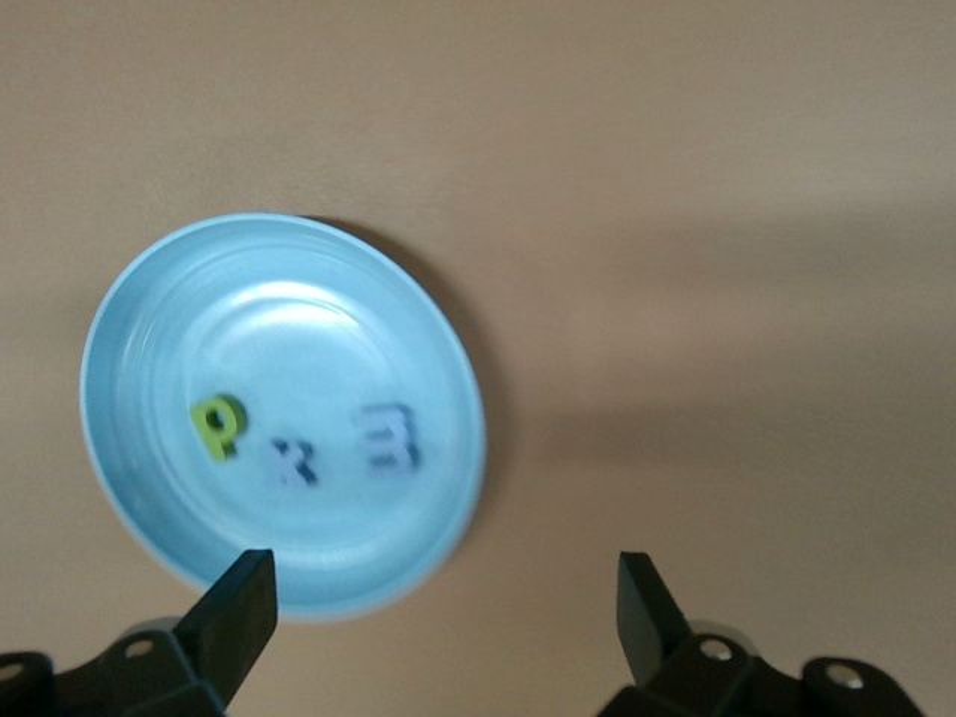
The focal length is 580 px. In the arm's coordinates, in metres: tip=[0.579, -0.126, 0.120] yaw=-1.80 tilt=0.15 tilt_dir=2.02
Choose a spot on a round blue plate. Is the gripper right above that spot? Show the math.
Round blue plate: at (150, 314)
Spot straight below the gripper: (492, 442)
Error right in the image ≈ -0.166 m
Error up in the image ≈ 0.067 m
Image right, in the arm's axes = (cos(yaw), sin(yaw)) = (cos(-1.80), sin(-1.80)) = (-0.227, -0.974)
Image up, in the arm's axes = (-sin(yaw), cos(yaw)) = (0.974, -0.227)
Move = error right * image right + error up * image up = -0.166 * (-0.227, -0.974) + 0.067 * (0.974, -0.227) = (0.103, 0.146) m
Target = tip + move = (0.579, -0.126) + (0.103, 0.146) = (0.682, 0.020) m
Distance to move = sqrt(0.103^2 + 0.146^2) = 0.179 m
Lined up (within 0.02 m)? 0.179 >= 0.02, so no
